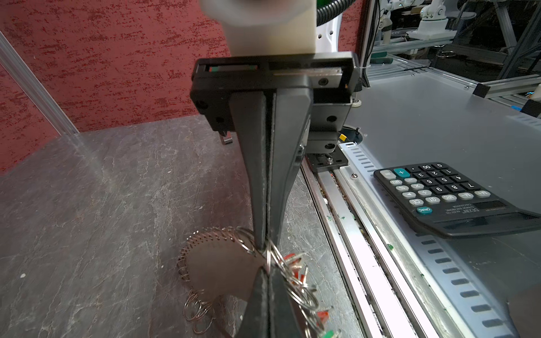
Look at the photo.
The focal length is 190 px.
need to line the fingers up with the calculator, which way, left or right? right
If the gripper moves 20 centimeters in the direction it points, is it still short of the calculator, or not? no
